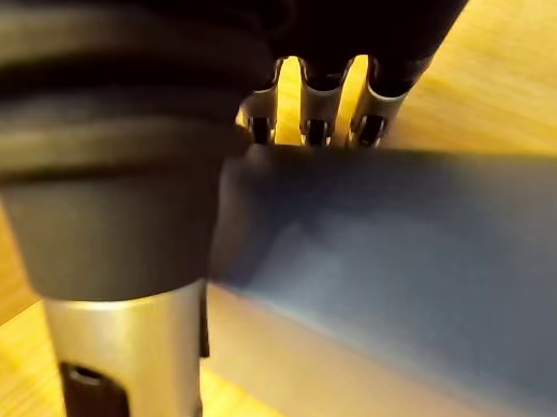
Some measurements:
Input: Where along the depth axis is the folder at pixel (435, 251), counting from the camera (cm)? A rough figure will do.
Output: 9 cm
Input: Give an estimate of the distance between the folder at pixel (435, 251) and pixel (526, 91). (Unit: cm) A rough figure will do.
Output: 8 cm
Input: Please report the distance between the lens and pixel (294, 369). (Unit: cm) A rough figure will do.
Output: 12 cm
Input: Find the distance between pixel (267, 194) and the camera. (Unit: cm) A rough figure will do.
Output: 11 cm
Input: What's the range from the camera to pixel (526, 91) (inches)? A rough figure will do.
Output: 5 in
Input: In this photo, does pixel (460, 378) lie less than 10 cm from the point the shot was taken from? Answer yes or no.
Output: Yes
